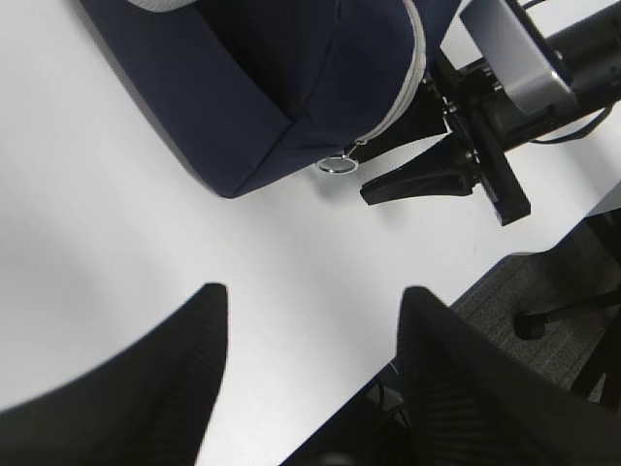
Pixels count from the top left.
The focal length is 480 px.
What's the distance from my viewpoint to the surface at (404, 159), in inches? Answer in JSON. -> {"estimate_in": 16.2}
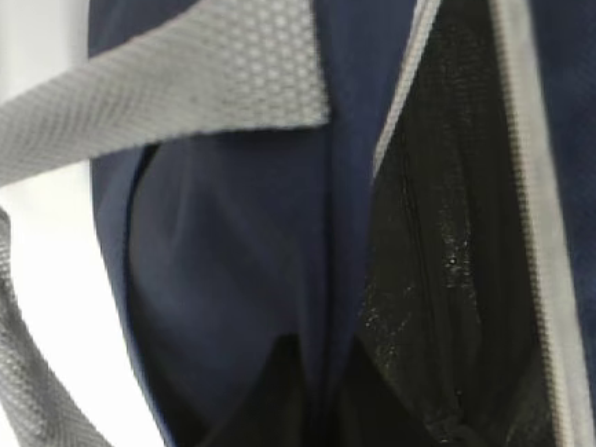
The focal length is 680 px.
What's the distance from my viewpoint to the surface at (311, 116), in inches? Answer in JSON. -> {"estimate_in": 3.6}
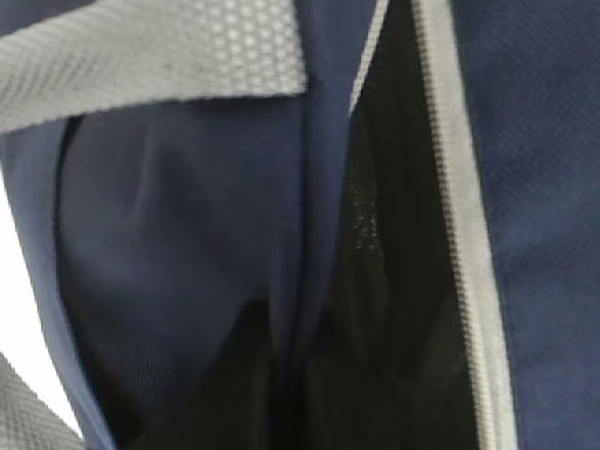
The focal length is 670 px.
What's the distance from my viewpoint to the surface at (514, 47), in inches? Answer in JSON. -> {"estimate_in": 4.0}
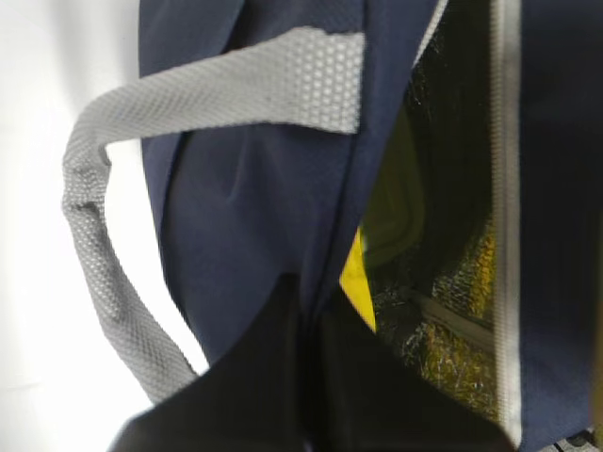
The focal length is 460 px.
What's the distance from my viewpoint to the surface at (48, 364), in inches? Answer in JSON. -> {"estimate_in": 12.8}
